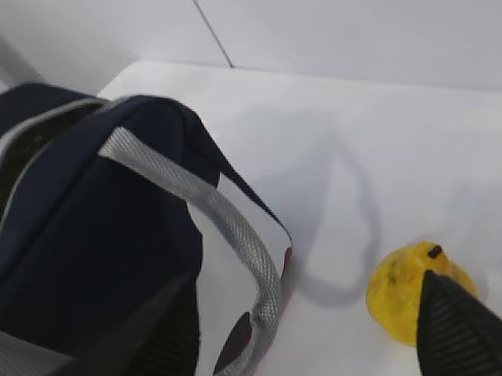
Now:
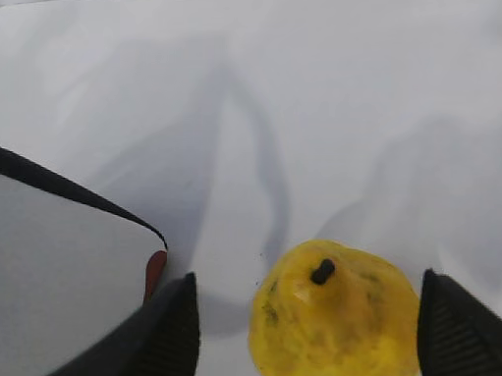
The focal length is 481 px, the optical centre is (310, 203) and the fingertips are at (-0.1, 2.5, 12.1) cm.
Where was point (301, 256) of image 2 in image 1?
[420, 244]
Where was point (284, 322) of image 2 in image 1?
[400, 283]
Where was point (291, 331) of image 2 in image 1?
[404, 288]
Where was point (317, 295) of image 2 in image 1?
[430, 264]
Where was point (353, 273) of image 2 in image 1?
[446, 259]
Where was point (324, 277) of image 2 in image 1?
[435, 254]
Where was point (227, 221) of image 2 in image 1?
[335, 236]
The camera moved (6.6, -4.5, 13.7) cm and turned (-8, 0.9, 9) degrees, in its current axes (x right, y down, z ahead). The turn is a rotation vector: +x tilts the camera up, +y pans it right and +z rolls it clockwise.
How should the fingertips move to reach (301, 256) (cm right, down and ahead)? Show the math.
Same point in image 1: (420, 244)
Lens distortion: small
Without the rotation = (420, 244) rotated by (8, -0.9, -9) degrees = (412, 160)
Shift in x = 412 − 301 = 111 px
Pixels from centre = 412 − 310 = 102 px
Depth = (focal length × move right − pixels from centre × move ahead) ÷ shift = (481 × 6.6 − 102 × 13.7) ÷ 111 = (3174.6 − 1397.4) ÷ 111 = 1777.2 ÷ 111 = 16.0 cm
Right of the camera = (x − centre x) × depth ÷ focal length = (301 − 310) × 16.0 ÷ 481 = -0.3 cm
Down from the camera = (y − centre y) × depth ÷ focal length = (256 − 203) × 16.0 ÷ 481 = 1.8 cm
Offset = (right, down, depth) − fingertips = (-0.3, 1.8, 16.0) − (-0.1, 2.5, 12.1) = (-0.2, -0.7, 3.9) cm
Between the fingers? no
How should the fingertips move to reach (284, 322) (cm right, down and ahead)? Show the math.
Same point in image 1: (400, 283)
Lens distortion: small
Without the rotation = (400, 283) rotated by (8, -0.9, -9) degrees = (397, 201)
Shift in y = 201 − 322 = -121 px
Pixels from centre = 201 − 203 = -2 px
Depth = (focal length × move down − pixels from centre × move ahead) ÷ shift = (481 × (-4.5) − (-2) × 13.7) ÷ (-121) = (-2164.5 − (-27.4)) ÷ (-121) = -2137.1 ÷ (-121) = 17.7 cm
Right of the camera = (x − centre x) × depth ÷ focal length = (284 − 310) × 17.7 ÷ 481 = -1.0 cm
Down from the camera = (y − centre y) × depth ÷ focal length = (322 − 203) × 17.7 ÷ 481 = 4.4 cm
Offset = (right, down, depth) − fingertips = (-1.0, 4.4, 17.7) − (-0.1, 2.5, 12.1) = (-0.9, 1.9, 5.6) cm
Between the fingers? no
